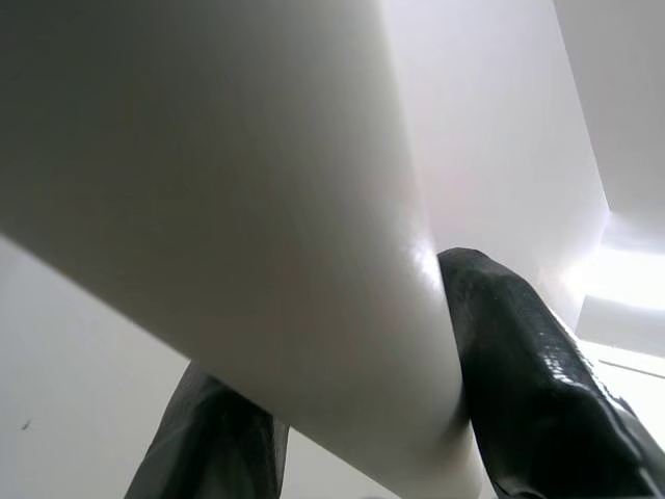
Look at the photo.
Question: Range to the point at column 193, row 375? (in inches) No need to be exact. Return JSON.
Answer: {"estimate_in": 3}

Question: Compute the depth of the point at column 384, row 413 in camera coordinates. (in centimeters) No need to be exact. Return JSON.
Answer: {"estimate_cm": 6}

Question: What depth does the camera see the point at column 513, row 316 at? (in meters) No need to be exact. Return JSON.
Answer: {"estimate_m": 0.06}

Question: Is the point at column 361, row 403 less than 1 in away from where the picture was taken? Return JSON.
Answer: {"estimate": false}

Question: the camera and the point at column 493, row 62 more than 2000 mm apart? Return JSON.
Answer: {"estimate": false}

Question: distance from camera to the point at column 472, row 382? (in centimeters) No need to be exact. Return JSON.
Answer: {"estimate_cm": 7}

